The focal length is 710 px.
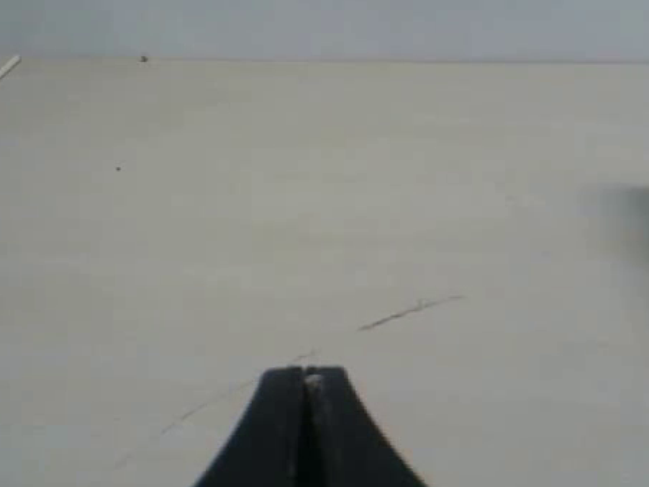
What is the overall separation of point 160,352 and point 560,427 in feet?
0.656

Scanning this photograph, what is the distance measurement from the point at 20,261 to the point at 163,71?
29.2 centimetres

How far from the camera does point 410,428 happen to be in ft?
1.086

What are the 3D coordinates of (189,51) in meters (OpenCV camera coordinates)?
(-0.132, -0.188, 0.686)

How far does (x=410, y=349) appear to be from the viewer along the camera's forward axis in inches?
14.61

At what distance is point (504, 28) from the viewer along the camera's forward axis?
0.652 m

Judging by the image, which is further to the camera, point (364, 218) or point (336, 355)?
point (364, 218)

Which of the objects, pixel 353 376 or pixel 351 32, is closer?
pixel 353 376

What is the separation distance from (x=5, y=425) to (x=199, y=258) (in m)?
0.147

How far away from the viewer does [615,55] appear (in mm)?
660

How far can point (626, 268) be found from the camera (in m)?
0.421

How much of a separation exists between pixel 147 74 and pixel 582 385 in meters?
0.483

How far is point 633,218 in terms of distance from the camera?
0.462 meters

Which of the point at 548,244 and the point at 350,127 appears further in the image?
the point at 350,127

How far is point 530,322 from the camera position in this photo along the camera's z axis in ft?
1.266

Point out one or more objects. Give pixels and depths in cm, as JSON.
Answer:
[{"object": "thin scratch", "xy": [410, 311], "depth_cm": 39.4}]

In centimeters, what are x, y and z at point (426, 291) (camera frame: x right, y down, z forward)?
(5.8, 2.7, 40.8)

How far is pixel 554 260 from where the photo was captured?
428mm
